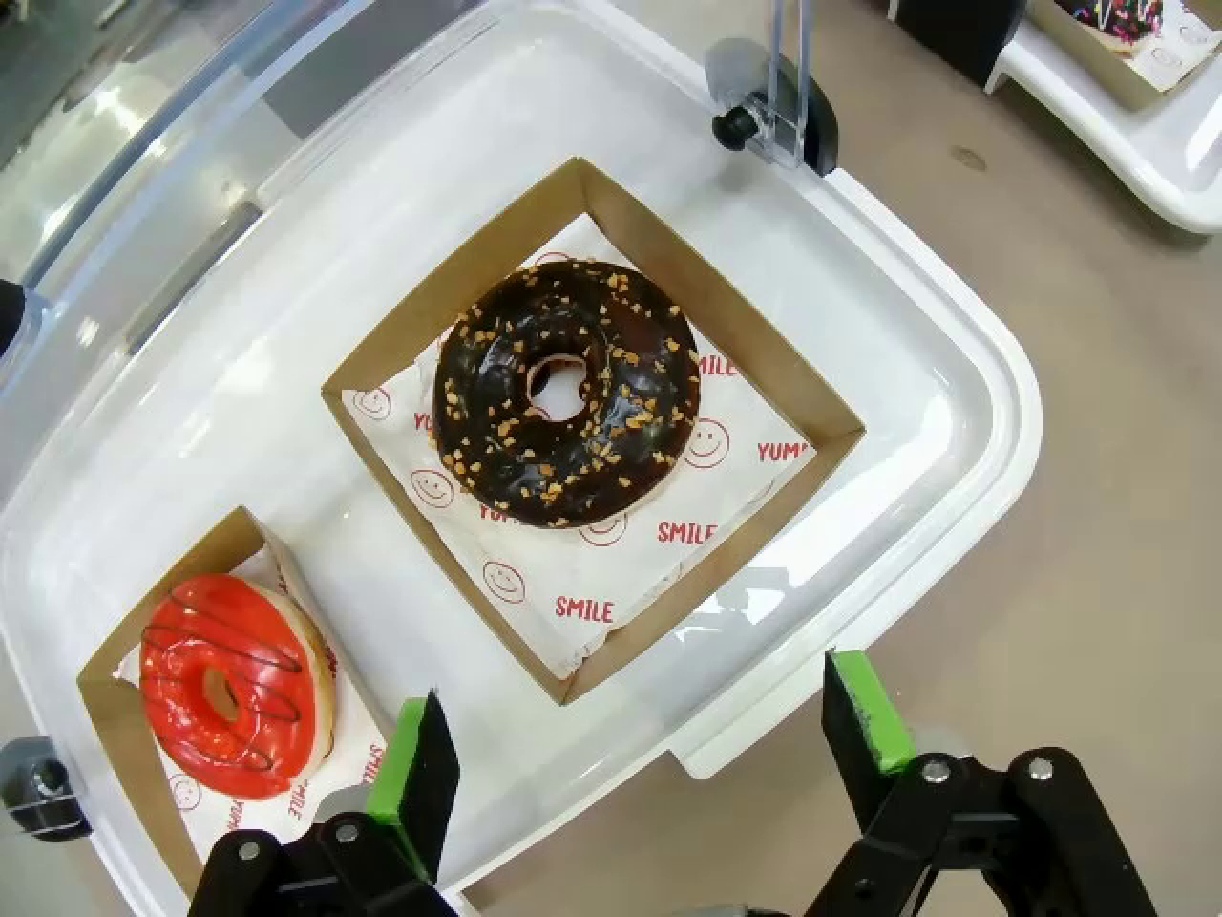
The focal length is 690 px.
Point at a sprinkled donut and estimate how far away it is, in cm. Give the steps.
Pixel: (537, 469)
Endpoints: (567, 262), (567, 526)
Span in pixels = 526 − 262 = 264 px
Real span ≈ 8.8 cm
Distance = focal length × real span ÷ span in pixels = 690 × 8.8 ÷ 264 = 23.0 cm
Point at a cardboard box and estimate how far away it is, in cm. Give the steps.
Pixel: (575, 190)
Endpoints: (443, 264), (724, 579)
Span in pixels = √((724 − 443)² + (579 − 264)²) = 422 px
Real span ≈ 14.9 cm
Distance = focal length × real span ÷ span in pixels = 690 × 14.9 ÷ 422 = 24.4 cm
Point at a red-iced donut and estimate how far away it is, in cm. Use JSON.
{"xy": [235, 679], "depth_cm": 21.8}
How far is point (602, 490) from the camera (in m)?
0.212
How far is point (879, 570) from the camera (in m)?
0.209
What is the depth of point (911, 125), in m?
0.253
